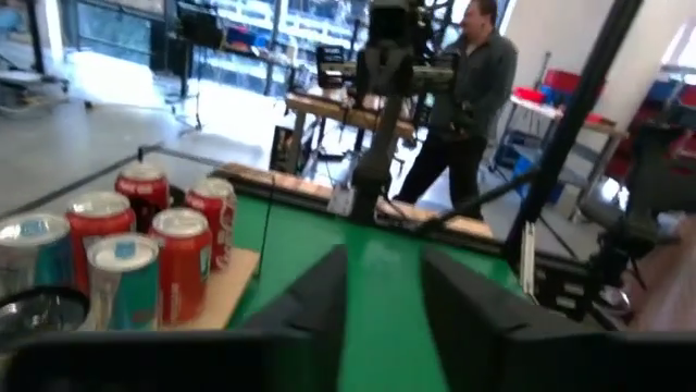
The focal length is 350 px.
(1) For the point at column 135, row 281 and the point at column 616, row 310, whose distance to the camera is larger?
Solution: the point at column 616, row 310
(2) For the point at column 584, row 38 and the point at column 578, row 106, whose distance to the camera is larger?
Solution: the point at column 584, row 38
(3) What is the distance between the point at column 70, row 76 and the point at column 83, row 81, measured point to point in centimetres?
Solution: about 15 cm
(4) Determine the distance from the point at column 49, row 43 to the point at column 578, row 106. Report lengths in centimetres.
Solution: about 514 cm
